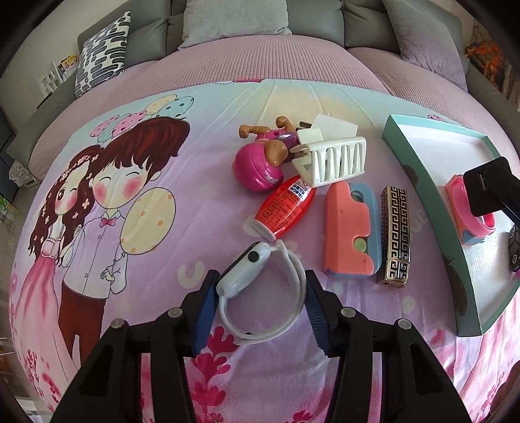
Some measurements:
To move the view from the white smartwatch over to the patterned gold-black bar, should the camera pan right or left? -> right
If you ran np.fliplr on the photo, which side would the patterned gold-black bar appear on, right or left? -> left
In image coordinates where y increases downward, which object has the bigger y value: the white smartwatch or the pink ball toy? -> the white smartwatch
